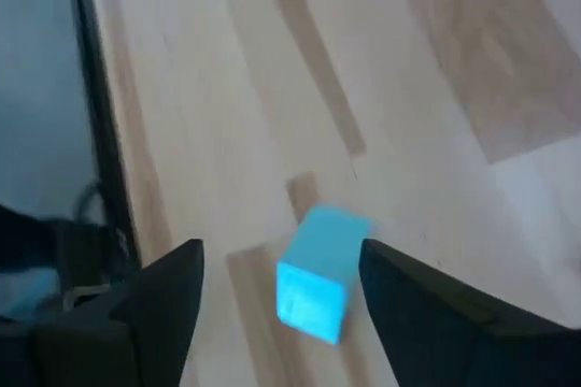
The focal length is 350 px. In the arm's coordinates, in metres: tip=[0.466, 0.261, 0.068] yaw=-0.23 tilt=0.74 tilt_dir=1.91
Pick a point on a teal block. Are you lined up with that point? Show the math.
Teal block: at (320, 273)
Going straight down, the gripper lands at: (313, 260)
Offset right in the picture ≈ 0.002 m
Offset up in the picture ≈ -0.006 m
Picture right, in the arm's axes = (cos(yaw), sin(yaw)) = (cos(-0.23), sin(-0.23)) = (0.974, -0.228)
Picture up, in the arm's axes = (-sin(yaw), cos(yaw)) = (0.228, 0.974)
Move = offset right · picture right + offset up · picture up = 0.002 · (0.974, -0.228) + (-0.006) · (0.228, 0.974) = (0.001, -0.006) m
Goal = tip + move = (0.466, 0.261) + (0.001, -0.006) = (0.467, 0.255) m
Distance to move = √(0.001² + (-0.006)²) = 0.006 m
Lined up (within 0.02 m)? 0.006 < 0.02, so yes
